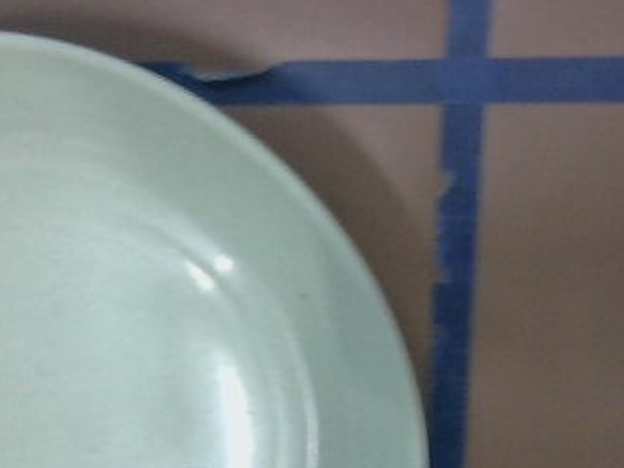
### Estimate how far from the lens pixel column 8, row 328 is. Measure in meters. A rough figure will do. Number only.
0.23

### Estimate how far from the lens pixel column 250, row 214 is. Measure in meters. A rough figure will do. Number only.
0.20

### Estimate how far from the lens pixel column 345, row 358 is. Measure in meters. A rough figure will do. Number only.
0.20

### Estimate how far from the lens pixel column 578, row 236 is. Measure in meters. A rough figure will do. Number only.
0.20

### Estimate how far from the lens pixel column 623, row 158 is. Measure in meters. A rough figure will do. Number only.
0.19

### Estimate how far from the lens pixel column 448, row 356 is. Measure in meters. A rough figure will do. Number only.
0.21

